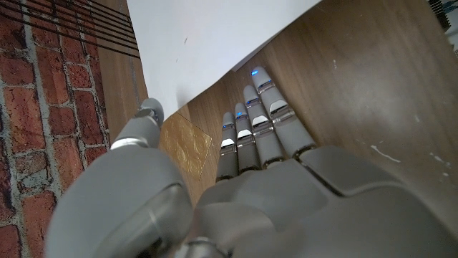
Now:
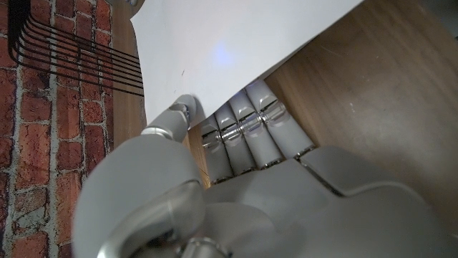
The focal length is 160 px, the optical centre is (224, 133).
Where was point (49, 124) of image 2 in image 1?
[34, 88]
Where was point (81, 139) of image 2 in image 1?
[72, 105]
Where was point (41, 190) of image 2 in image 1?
[40, 154]
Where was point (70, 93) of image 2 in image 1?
[51, 55]
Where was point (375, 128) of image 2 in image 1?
[350, 82]
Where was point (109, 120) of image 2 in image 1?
[98, 85]
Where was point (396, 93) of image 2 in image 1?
[371, 50]
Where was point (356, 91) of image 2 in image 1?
[340, 48]
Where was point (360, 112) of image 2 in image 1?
[340, 68]
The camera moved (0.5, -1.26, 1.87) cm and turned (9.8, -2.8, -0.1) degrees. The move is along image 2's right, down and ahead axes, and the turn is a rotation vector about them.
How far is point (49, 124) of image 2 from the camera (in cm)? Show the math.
In image 1: (34, 88)
Lens distortion: small
With the camera's turn undone = (34, 88) rotated by (-9.8, 2.8, 0.1) degrees = (57, 118)
Parallax in x = 57 − 49 = 8 px, too small to triangulate
Depth by eye ≈ 48.5 cm
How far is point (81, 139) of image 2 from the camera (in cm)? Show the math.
In image 1: (72, 105)
Lens distortion: small
With the camera's turn undone = (72, 105) rotated by (-9.8, 2.8, 0.1) degrees = (88, 133)
Parallax in x = 88 − 81 = 7 px, too small to triangulate
Depth by eye ≈ 53.1 cm
